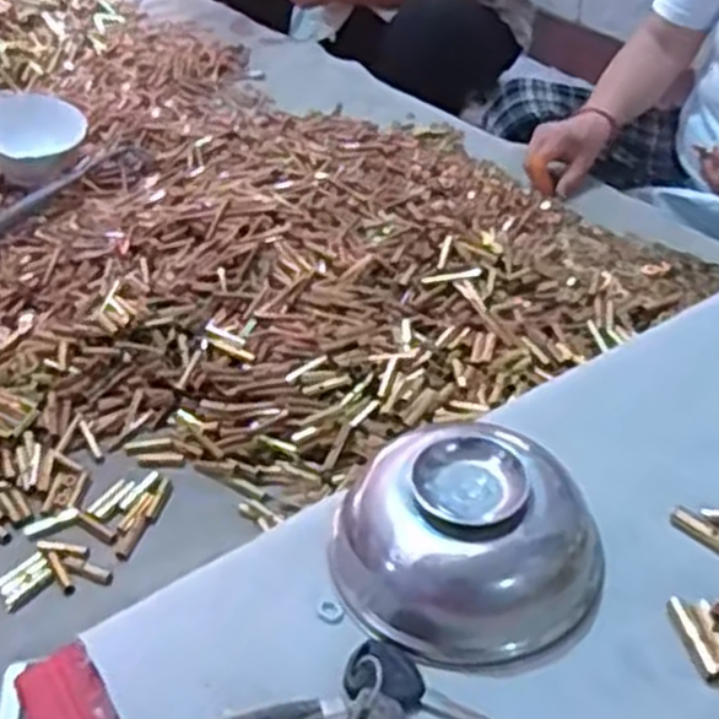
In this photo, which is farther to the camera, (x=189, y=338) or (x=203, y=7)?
(x=203, y=7)

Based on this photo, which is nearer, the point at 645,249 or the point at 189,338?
the point at 189,338

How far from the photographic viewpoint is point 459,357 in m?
0.885

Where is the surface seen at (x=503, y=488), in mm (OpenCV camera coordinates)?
(72, 65, 492)

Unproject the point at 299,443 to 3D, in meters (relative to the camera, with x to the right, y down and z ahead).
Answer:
(-0.052, 0.073, 0.848)

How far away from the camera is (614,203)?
3.866 ft

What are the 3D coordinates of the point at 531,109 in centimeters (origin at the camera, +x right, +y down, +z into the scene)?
(23.7, -34.4, 134.3)

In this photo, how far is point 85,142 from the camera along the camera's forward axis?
4.262 feet

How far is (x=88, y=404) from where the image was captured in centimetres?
91.2

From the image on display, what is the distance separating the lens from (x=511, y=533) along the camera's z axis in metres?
0.494

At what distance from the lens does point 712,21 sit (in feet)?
4.199

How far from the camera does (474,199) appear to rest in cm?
116.8

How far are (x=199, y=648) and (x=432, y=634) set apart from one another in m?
0.116

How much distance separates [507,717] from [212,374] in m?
0.513

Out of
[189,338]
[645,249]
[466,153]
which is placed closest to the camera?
[189,338]

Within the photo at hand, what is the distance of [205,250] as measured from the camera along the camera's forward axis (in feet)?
3.387

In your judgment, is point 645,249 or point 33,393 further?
point 645,249

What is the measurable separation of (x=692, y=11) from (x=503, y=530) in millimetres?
1035

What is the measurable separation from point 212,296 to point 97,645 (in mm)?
537

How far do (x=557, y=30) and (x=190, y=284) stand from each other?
1.476 m

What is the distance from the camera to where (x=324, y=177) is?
46.10 inches

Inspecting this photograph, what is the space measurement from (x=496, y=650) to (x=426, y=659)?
0.113 feet

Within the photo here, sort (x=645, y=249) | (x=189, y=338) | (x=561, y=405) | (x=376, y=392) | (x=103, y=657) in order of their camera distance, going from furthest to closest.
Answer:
(x=645, y=249)
(x=189, y=338)
(x=376, y=392)
(x=561, y=405)
(x=103, y=657)
